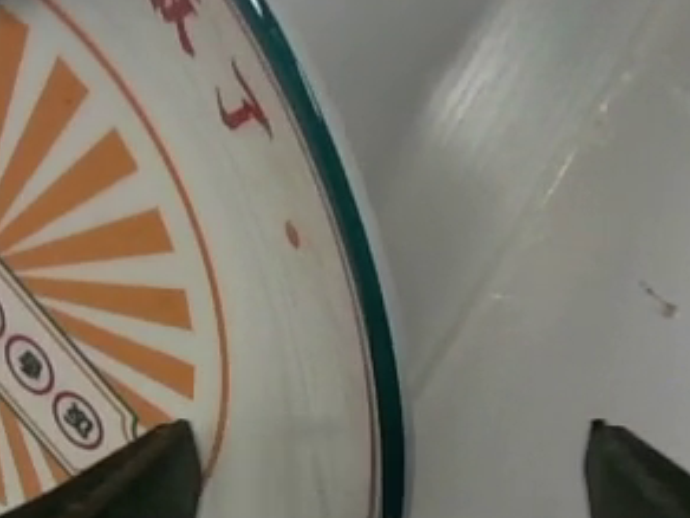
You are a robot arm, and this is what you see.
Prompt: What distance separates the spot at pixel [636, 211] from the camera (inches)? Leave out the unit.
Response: 9.6

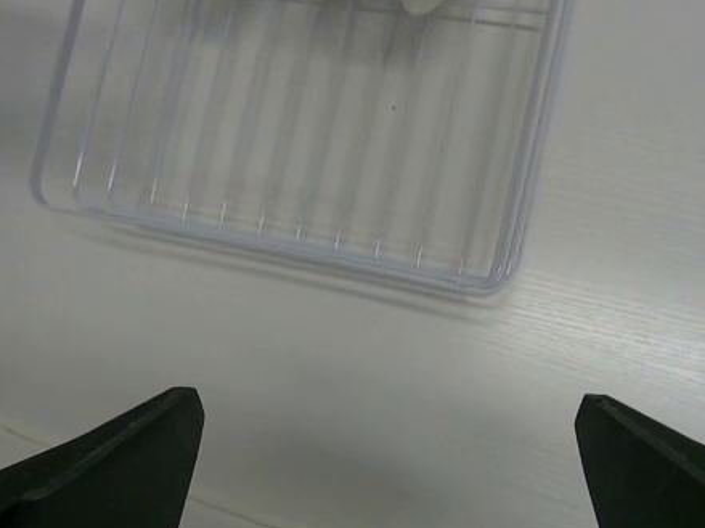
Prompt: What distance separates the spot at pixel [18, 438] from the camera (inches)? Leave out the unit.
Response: 19.8

